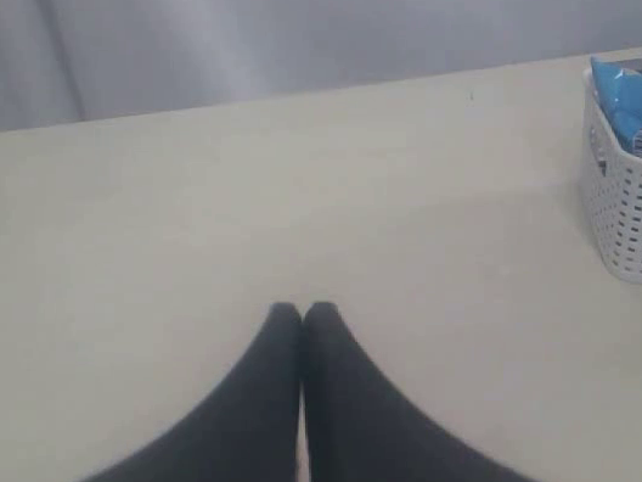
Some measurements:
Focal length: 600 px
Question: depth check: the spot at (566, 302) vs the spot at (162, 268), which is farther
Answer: The spot at (162, 268).

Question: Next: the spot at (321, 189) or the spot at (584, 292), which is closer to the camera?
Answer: The spot at (584, 292).

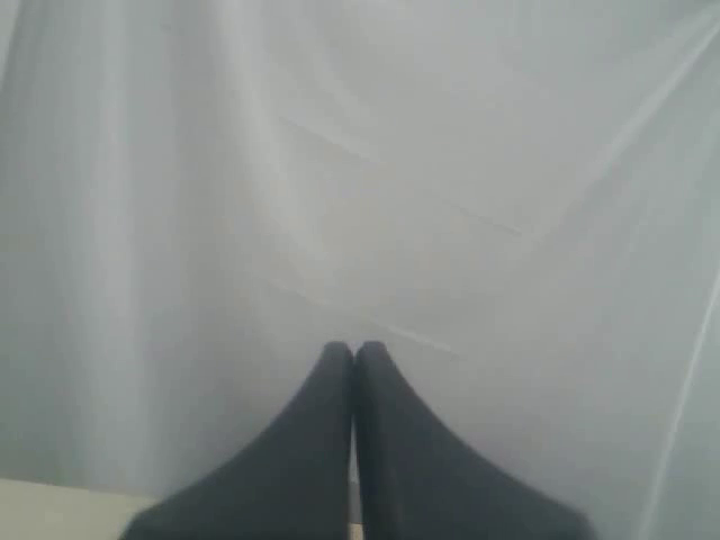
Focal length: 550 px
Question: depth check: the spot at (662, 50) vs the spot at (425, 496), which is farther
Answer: The spot at (662, 50).

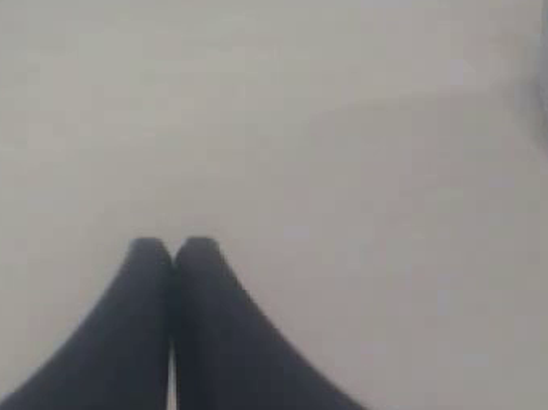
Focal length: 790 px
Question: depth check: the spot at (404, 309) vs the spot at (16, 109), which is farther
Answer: The spot at (16, 109).

